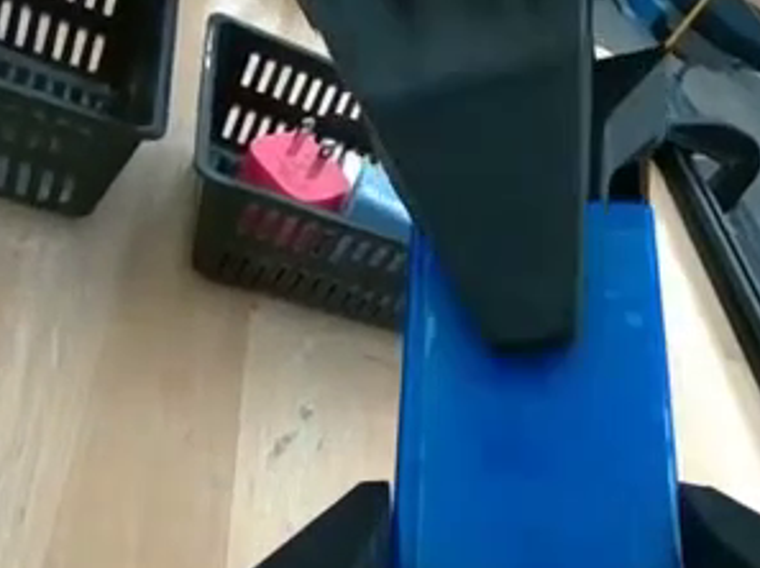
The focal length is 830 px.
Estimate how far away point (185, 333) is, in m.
0.279
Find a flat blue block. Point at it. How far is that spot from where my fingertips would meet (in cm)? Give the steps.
Where the fingertips would meet: at (525, 513), depth ≈ 10.9 cm
Flat blue block: at (538, 433), depth ≈ 10.2 cm
Forward = object depth − fingertip depth = 10.2 − 10.9 = -0.7 cm
Right of the fingertips ≈ 0.1 cm
Down from the fingertips ≈ -1.1 cm
Total distance = √(forward² + right² + down²) = √((-0.7)² + 0.1² + (-1.1)²) = 1.3 cm
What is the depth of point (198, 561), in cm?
22.7
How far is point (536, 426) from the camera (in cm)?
10.3
